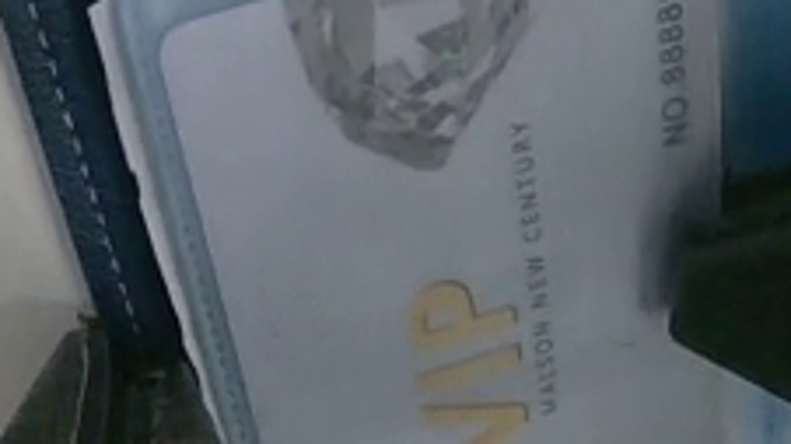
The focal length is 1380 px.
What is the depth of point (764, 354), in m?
0.14
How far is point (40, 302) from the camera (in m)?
0.14
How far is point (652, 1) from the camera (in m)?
0.13
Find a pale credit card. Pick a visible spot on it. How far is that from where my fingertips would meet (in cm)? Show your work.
Where the fingertips would meet: pixel (139, 389), depth ≈ 14.9 cm
Pale credit card: pixel (442, 148), depth ≈ 13.6 cm
Forward = object depth - fingertip depth = 13.6 - 14.9 = -1.3 cm
Right of the fingertips ≈ 3.1 cm
Down from the fingertips ≈ -2.5 cm
Straight-line distance = sqrt(forward^2 + right^2 + down^2) = sqrt((-1.3)^2 + 3.1^2 + (-2.5)^2) = 4.2 cm
